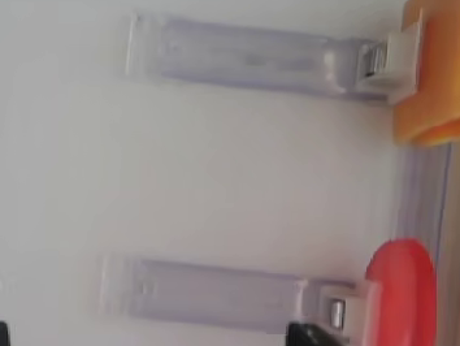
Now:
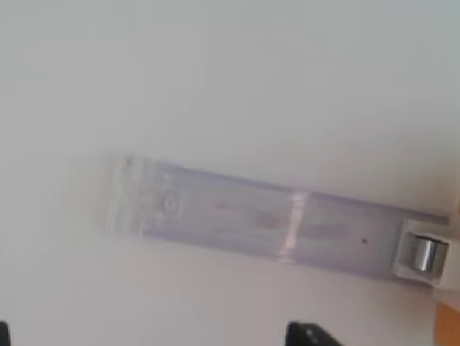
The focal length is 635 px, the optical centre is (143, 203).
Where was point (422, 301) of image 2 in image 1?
[382, 114]
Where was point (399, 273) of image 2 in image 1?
[359, 88]
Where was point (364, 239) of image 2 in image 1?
[330, 68]
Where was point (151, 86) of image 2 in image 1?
out of view
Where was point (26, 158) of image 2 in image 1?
[60, 23]
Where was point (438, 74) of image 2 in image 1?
out of view
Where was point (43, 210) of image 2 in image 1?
[75, 63]
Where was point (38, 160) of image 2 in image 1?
[69, 24]
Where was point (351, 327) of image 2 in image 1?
[327, 139]
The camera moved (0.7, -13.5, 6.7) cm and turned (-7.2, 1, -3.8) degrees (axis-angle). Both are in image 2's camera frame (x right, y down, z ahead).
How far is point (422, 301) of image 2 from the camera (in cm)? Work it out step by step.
In image 1: (382, 114)
Lens distortion: small
Without the rotation = (382, 114) rotated by (7.2, -1, 3.8) degrees = (383, 48)
Parallax in y = 48 - 301 = -253 px
Pixels from centre = 48 - 203 = -155 px
Depth = (focal length · move down - pixels from centre · move ahead) / parallax = (635 · (-13.5) - (-155) · 6.7) / (-253) = (-8572.5 - (-1038.5)) / (-253) = -7534 / (-253) = 29.8 cm
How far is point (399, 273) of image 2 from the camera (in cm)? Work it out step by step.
In image 1: (359, 88)
Lens distortion: small
Without the rotation = (359, 88) rotated by (7.2, -1, 3.8) degrees = (363, 19)
Parallax in y = 19 - 273 = -254 px
Pixels from centre = 19 - 203 = -184 px
Depth = (focal length · move down - pixels from centre · move ahead) / parallax = (635 · (-13.5) - (-184) · 6.7) / (-254) = (-8572.5 - (-1232.8)) / (-254) = -7339.7 / (-254) = 28.9 cm
